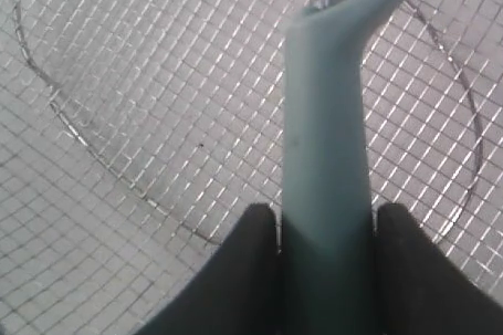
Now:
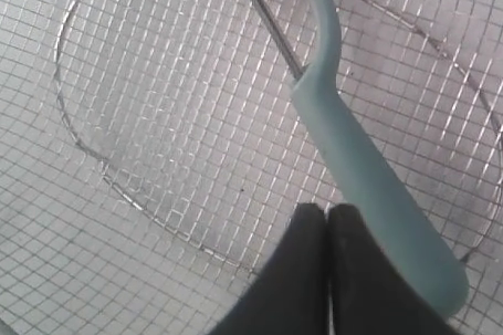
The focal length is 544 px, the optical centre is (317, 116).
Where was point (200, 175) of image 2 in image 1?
[158, 121]
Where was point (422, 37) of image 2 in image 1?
[422, 23]
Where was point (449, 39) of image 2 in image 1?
[449, 30]
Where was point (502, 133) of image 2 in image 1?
[483, 137]
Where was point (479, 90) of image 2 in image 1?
[468, 89]
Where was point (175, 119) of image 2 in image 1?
[141, 57]
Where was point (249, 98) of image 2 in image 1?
[227, 51]
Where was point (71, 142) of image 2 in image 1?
[21, 58]
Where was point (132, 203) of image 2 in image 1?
[77, 137]
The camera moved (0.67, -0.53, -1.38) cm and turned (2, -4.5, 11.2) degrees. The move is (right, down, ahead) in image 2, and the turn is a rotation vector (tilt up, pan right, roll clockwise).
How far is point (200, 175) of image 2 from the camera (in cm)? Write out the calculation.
Same point in image 1: (158, 121)
Lens distortion: small
Without the rotation = (158, 121) rotated by (-2, 4.5, -11.2) degrees = (209, 166)
Disparity in x = 209 - 200 = 9 px, too small to triangulate
Estimated depth ≈ 23.5 cm
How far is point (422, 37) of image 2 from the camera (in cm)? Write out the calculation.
Same point in image 1: (422, 23)
Lens distortion: small
Without the rotation = (422, 23) rotated by (-2, 4.5, -11.2) degrees = (447, 18)
Disparity in x = 447 - 422 = 25 px
Pixels from centre = 447 - 317 = 130 px
Depth = (focal length · move right - pixels from centre · move ahead) / disparity = (544 · 0.67 - 130 · (-1.38)) / 25 = (364.48 - (-179.4)) / 25 = 543.88 / 25 = 21.8 cm
